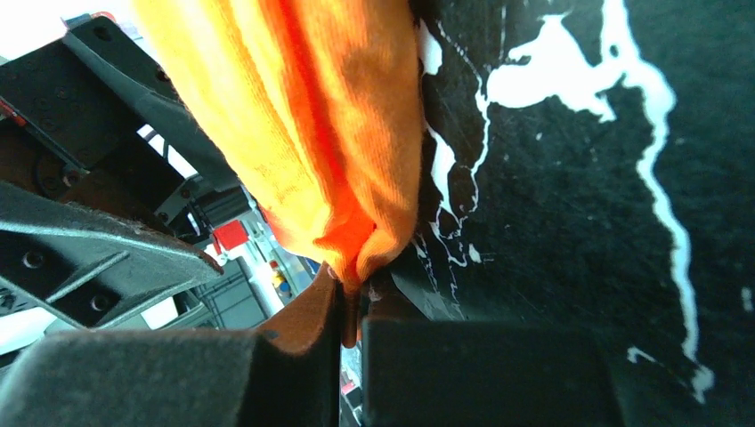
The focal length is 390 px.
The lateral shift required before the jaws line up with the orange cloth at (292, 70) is 8 mm to the left.
